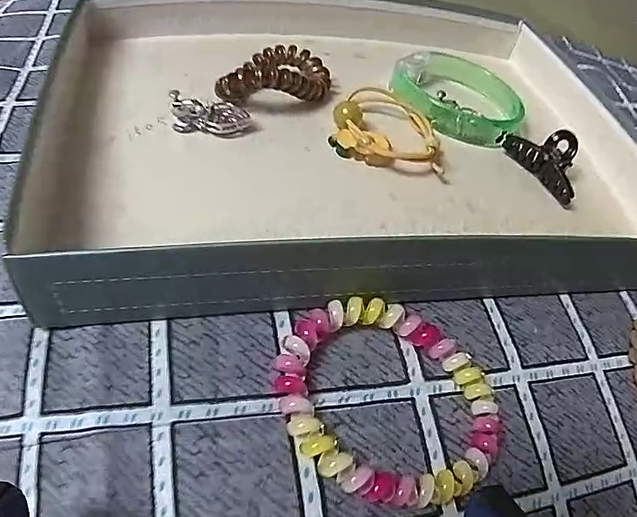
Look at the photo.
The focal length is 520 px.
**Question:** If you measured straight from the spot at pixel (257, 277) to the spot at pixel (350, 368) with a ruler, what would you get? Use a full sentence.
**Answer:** A straight line from the spot at pixel (257, 277) to the spot at pixel (350, 368) would be 4.0 cm long.

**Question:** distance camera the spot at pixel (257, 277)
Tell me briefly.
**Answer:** The spot at pixel (257, 277) sits 14.9 cm from the camera.

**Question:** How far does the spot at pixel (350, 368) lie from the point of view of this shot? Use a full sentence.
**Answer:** Relative to the camera, the spot at pixel (350, 368) sits at a depth of 15.7 cm.

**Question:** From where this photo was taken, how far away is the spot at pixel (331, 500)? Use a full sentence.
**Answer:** The z-distance from the camera to the spot at pixel (331, 500) is 12.9 cm.

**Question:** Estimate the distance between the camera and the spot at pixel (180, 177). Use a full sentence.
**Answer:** The spot at pixel (180, 177) appears at a camera distance of 19.7 cm.

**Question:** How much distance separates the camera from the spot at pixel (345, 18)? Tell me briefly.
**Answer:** The depth of the spot at pixel (345, 18) is 30.3 cm.

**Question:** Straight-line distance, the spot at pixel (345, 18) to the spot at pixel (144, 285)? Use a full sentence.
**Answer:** The distance separating the spot at pixel (345, 18) and the spot at pixel (144, 285) is roughly 23.7 cm.

